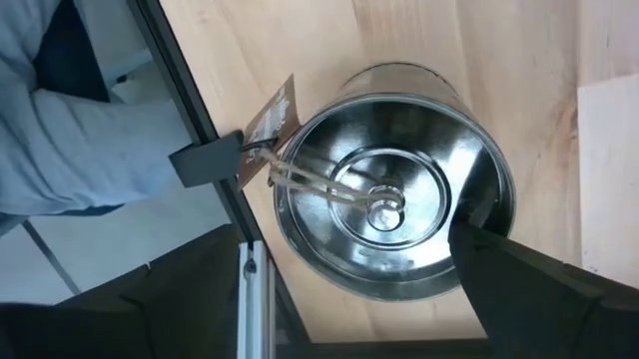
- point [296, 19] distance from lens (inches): 6.6
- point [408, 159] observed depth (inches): 4.0
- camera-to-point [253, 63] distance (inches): 7.2
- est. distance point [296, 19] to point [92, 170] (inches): 20.6
